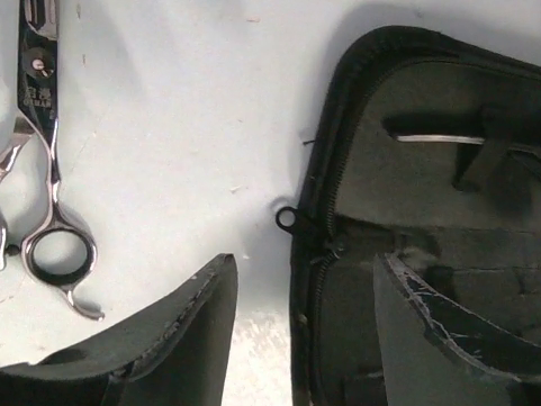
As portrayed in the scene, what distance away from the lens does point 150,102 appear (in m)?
0.173

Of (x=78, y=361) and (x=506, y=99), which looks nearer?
(x=78, y=361)

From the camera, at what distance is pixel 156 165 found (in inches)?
7.21

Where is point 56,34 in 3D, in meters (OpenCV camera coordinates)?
(-0.066, -0.052, 0.154)

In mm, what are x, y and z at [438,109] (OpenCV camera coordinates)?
(72, -40, 203)

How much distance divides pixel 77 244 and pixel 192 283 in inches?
3.34

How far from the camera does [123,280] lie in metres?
0.196

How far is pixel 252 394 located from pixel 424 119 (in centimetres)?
15.7

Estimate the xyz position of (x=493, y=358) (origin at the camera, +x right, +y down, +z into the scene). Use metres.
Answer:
(0.032, 0.023, 0.068)

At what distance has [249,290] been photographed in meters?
0.219

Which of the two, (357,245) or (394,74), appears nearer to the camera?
(394,74)

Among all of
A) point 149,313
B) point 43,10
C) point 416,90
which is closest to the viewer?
point 149,313

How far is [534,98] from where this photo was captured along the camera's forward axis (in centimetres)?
22.2

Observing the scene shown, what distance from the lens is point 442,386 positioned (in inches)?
2.82

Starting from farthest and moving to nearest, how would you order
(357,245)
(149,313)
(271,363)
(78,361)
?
(271,363), (357,245), (149,313), (78,361)

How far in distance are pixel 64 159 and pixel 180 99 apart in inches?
1.75

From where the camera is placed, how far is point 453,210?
23.2 centimetres

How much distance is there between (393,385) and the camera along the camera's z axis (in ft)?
0.371

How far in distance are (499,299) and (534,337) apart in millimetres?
42

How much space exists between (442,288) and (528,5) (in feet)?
0.469

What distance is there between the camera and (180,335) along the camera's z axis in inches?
3.43

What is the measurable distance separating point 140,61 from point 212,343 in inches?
4.01

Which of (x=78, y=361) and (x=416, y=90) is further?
(x=416, y=90)
